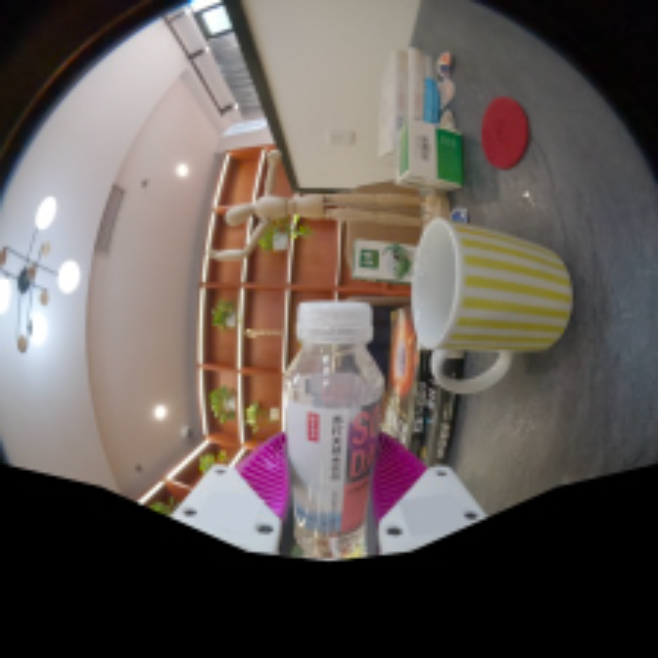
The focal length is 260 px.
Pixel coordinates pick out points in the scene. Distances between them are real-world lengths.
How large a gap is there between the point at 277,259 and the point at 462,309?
2498 mm

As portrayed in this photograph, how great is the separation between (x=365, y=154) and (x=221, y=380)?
2421 millimetres

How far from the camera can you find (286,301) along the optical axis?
2.37 m

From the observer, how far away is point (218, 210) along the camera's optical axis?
7.423 ft

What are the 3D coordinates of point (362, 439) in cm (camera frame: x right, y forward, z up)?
(1.3, 10.0, -4.7)

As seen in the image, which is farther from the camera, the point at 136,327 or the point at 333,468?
the point at 136,327

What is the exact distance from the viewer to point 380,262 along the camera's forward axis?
335 millimetres

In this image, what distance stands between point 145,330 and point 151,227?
0.86 m

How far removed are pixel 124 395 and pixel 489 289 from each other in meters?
2.20

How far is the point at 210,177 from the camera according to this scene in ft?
7.51

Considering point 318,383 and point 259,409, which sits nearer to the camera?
point 318,383

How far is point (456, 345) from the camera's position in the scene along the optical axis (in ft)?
0.42

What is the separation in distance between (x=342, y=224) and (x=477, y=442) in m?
2.48

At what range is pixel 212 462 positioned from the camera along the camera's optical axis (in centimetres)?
203.2

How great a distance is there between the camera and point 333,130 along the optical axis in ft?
2.41

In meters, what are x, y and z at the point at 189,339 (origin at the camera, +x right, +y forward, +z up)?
(-1.468, 2.386, -0.122)

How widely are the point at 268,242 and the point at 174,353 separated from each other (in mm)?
1404

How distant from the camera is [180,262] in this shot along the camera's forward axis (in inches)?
83.17

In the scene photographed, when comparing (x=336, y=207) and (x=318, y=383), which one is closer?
(x=318, y=383)

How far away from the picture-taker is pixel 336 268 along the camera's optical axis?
95.66 inches

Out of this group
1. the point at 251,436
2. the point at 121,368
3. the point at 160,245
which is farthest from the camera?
the point at 251,436

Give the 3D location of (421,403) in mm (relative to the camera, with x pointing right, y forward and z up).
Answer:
(117, 305, -98)

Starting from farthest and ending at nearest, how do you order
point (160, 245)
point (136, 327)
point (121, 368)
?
point (160, 245) → point (136, 327) → point (121, 368)
